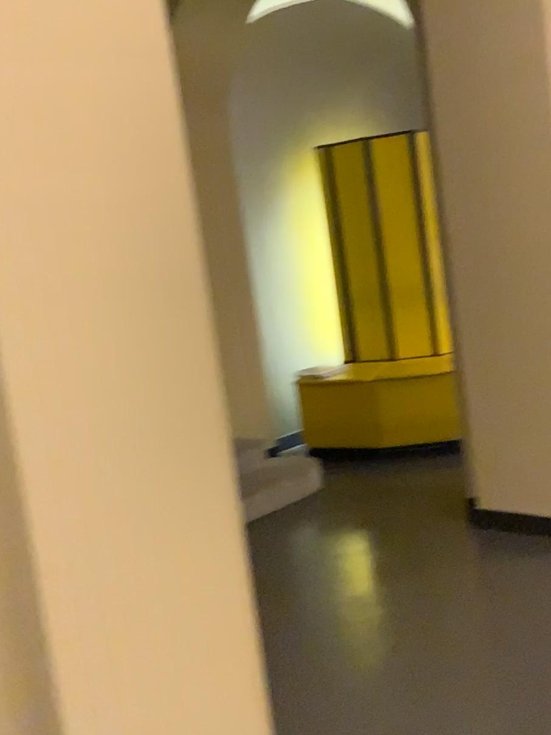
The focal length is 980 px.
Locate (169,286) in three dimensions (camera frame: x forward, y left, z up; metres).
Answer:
(2.20, 0.24, 0.18)

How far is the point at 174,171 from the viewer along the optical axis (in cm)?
221

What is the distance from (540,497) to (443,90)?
1.76 m

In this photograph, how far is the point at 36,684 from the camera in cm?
211

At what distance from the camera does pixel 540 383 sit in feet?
13.1

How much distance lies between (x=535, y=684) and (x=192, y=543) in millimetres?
1267

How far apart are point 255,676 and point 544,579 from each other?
5.38ft

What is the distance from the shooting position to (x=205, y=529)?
2276 millimetres

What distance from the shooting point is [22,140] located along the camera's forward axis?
1935 millimetres

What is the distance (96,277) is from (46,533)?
537 mm

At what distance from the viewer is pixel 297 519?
489 cm

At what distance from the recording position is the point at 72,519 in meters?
2.02

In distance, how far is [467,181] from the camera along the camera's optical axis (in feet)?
13.3

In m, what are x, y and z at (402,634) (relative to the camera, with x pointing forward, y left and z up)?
(3.36, -0.44, -0.92)

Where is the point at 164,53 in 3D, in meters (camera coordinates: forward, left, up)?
(2.17, 0.25, 0.70)

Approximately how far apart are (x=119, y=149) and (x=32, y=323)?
0.43m

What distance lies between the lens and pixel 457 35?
395 cm
